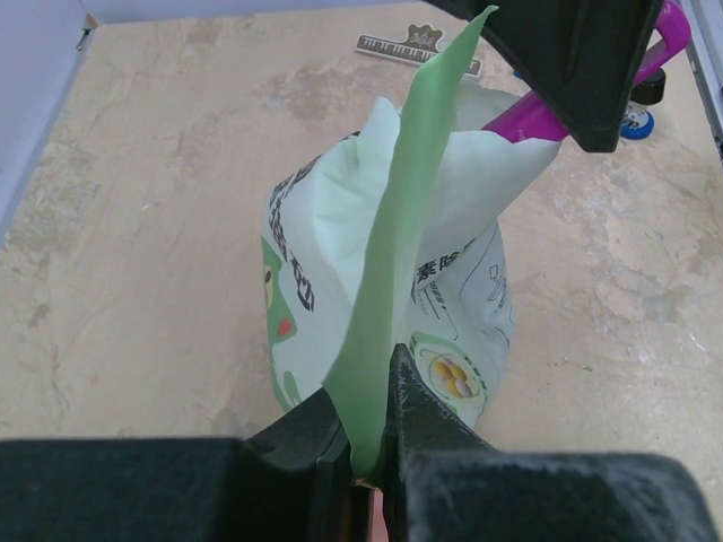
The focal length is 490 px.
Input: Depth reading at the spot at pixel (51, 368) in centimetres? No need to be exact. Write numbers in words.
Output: Forty-four centimetres
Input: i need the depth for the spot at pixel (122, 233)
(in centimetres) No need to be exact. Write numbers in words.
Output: Fifty centimetres
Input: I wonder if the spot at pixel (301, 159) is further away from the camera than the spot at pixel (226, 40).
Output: No
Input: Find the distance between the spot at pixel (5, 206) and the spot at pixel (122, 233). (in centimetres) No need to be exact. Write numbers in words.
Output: Fifteen centimetres
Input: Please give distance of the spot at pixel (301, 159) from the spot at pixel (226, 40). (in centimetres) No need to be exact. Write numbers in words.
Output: Twenty-two centimetres
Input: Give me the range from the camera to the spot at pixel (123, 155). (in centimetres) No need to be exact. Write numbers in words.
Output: Fifty-five centimetres
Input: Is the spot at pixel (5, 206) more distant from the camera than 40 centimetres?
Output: Yes
